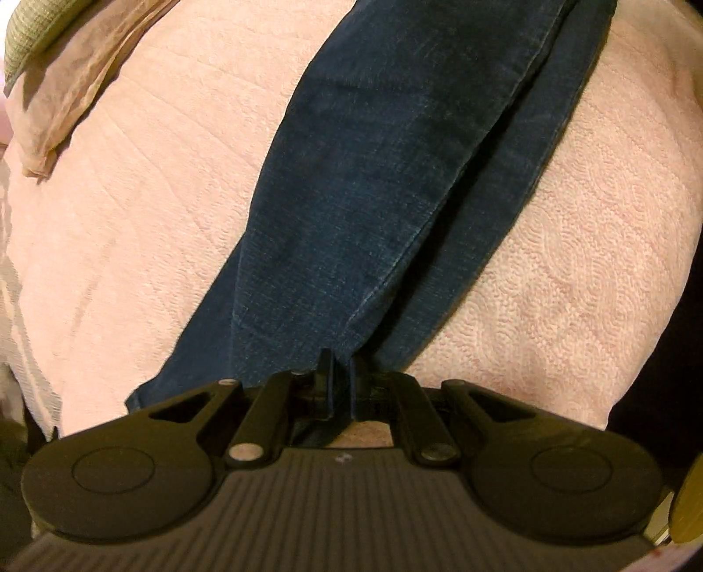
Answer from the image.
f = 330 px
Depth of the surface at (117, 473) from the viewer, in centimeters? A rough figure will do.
About 5 centimeters.
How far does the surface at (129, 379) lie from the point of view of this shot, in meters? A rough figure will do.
About 0.25 meters.
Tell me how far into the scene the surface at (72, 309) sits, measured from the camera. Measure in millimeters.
About 315 millimeters.
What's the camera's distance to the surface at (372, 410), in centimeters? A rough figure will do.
About 10 centimeters.
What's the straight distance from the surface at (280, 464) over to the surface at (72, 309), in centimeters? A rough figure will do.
About 44 centimeters.
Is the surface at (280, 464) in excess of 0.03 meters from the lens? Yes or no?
Yes.
